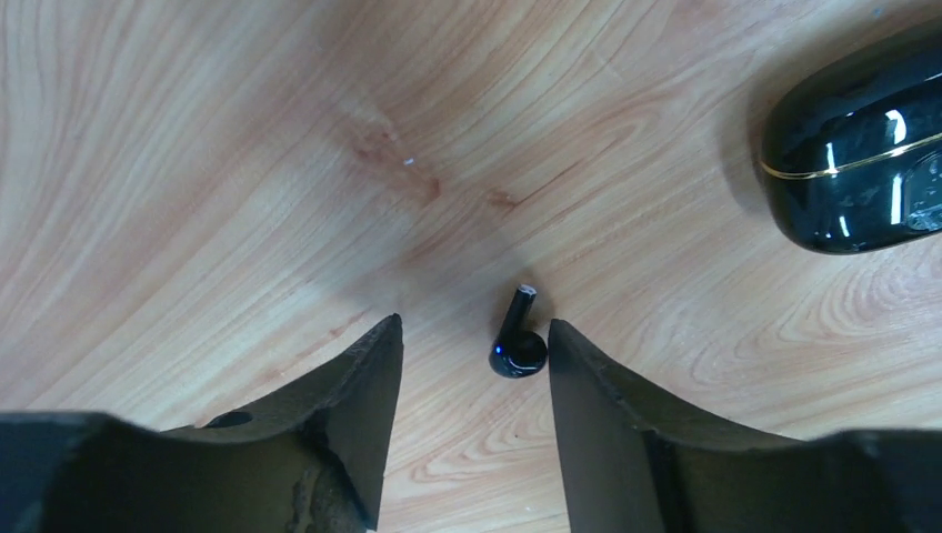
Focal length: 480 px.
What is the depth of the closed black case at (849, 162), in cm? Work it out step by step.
True span: about 4.1 cm
Opposite edges: (849, 56), (849, 253)
Span in pixels = 253 - 56 = 197 px
Depth = focal length * true span / span in pixels = 480 * 4.1 / 197 = 10.0 cm
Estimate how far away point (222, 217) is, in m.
0.139
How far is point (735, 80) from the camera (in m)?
0.107
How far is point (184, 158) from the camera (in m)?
0.128
